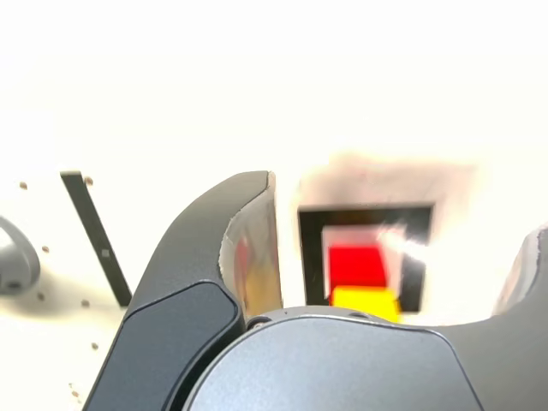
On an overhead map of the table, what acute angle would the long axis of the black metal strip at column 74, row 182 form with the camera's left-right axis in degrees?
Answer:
82°
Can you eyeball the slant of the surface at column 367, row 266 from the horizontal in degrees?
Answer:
88°
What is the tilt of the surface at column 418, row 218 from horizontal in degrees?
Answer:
0°
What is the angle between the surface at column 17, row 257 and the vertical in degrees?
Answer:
66°
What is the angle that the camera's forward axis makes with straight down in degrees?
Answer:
29°
